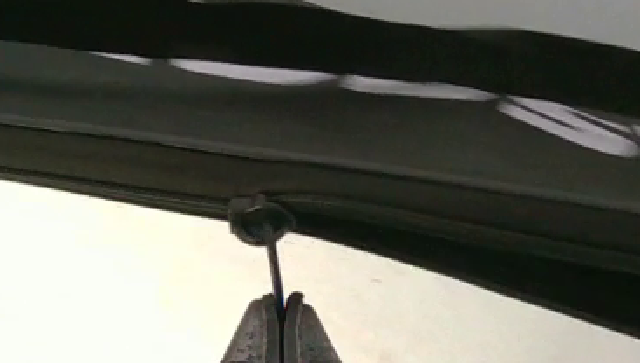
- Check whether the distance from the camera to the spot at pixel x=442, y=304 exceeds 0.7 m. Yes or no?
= No.
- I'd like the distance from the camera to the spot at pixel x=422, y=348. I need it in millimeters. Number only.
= 315
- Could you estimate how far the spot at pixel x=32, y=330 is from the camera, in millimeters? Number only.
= 347
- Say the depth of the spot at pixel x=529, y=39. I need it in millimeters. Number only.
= 292
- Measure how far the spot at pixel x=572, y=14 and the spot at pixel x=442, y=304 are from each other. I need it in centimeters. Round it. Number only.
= 12
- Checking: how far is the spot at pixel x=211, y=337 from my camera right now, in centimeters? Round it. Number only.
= 33
